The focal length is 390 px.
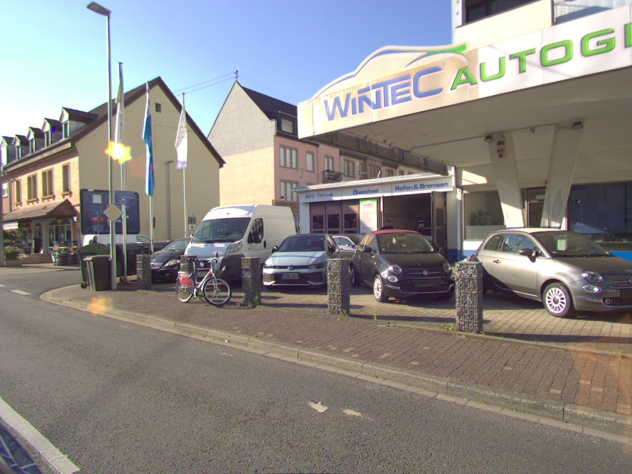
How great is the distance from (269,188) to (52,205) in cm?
1852

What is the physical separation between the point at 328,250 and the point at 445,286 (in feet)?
12.3

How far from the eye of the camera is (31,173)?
1193 inches

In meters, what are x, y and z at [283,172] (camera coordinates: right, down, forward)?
(-3.31, -6.34, 39.83)

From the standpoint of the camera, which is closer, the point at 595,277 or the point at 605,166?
the point at 595,277

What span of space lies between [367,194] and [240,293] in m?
11.4

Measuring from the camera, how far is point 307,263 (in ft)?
32.2

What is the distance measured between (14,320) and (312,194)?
53.1 ft

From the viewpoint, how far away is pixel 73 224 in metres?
25.3

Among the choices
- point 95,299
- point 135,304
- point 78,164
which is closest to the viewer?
point 135,304

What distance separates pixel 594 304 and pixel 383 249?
387cm

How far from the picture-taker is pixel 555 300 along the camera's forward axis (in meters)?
6.90

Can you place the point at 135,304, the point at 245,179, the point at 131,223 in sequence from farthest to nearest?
the point at 245,179 → the point at 131,223 → the point at 135,304

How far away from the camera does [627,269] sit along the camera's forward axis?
6389 millimetres

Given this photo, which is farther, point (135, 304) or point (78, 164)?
point (78, 164)

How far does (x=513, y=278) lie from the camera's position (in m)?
7.72

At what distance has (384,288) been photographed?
27.3 ft

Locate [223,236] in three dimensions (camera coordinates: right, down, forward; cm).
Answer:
(-305, -3, 1294)

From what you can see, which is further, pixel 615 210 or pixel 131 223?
pixel 131 223

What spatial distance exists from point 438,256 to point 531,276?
168cm

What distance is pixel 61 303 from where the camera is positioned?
10329 millimetres

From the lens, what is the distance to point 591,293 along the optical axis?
632 centimetres

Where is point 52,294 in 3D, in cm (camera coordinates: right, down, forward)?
(-849, 178, 1253)
